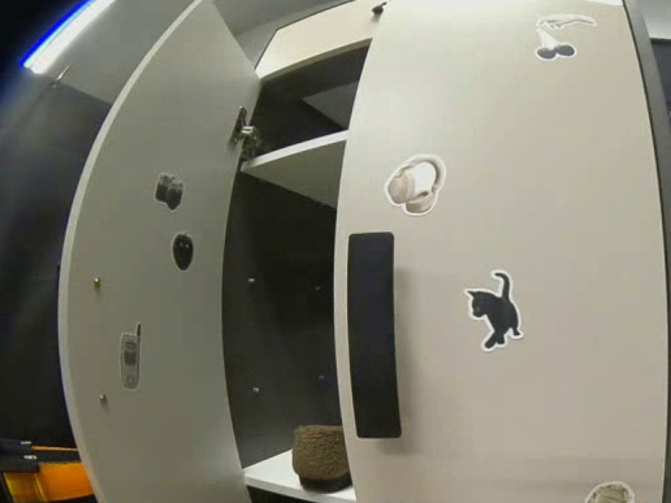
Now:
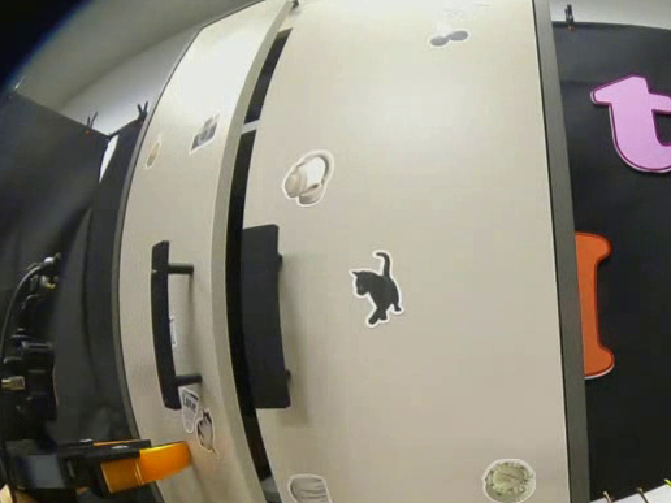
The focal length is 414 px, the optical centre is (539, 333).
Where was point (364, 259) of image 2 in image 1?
[481, 278]
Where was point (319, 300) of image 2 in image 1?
[429, 321]
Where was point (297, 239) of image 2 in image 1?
[407, 252]
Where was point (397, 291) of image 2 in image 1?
[516, 314]
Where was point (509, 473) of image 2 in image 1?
[610, 496]
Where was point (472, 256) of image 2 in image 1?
[589, 279]
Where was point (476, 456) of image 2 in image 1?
[581, 480]
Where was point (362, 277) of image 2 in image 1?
[478, 298]
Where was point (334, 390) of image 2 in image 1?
[447, 417]
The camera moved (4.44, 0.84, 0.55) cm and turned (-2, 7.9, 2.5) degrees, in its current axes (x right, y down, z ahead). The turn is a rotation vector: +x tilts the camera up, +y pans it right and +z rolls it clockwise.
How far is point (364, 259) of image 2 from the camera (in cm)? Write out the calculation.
Same point in image 1: (481, 278)
Lens distortion: too large to triangulate
Depth by eye ~ 30.1 cm
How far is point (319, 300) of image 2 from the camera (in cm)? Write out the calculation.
Same point in image 1: (429, 321)
Lens distortion: too large to triangulate
Depth by eye ~ 29.7 cm
